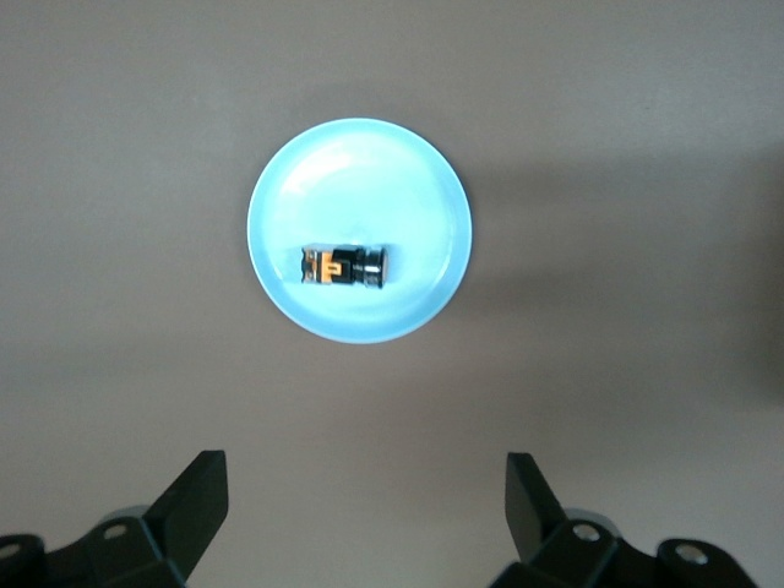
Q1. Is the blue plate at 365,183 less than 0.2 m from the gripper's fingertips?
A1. No.

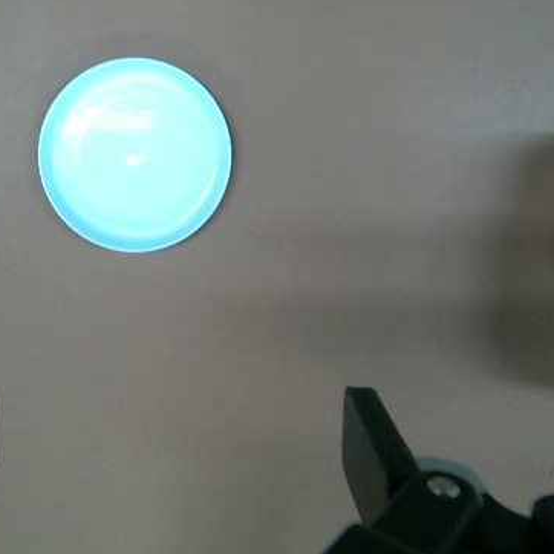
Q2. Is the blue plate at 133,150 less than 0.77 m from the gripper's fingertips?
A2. Yes.

